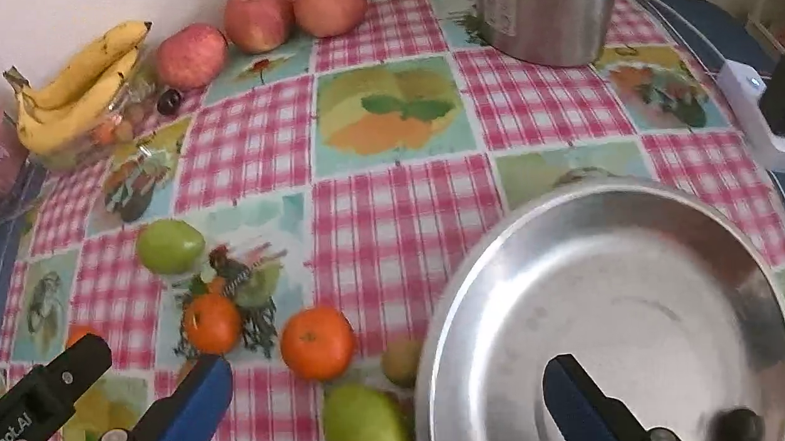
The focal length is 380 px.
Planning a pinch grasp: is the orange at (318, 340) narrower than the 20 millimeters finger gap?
no
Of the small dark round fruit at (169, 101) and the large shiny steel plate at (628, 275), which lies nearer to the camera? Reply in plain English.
For the small dark round fruit at (169, 101) versus the large shiny steel plate at (628, 275), closer to the camera is the large shiny steel plate.
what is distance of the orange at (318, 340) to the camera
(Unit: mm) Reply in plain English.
From the viewpoint of this photo, the orange at (318, 340) is 181 millimeters away.
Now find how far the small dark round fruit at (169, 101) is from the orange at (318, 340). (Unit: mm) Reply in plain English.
The segment joining the orange at (318, 340) and the small dark round fruit at (169, 101) has a length of 311 millimeters.
